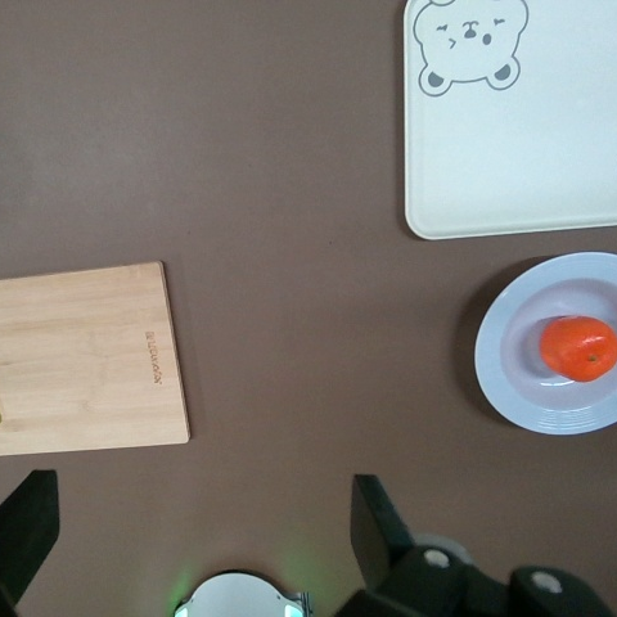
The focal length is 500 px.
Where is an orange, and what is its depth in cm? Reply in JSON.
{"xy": [580, 347], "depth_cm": 53.6}
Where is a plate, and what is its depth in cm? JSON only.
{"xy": [599, 286], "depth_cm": 56.5}
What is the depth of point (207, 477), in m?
0.675
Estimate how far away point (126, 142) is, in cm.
57.1
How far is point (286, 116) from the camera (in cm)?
55.3
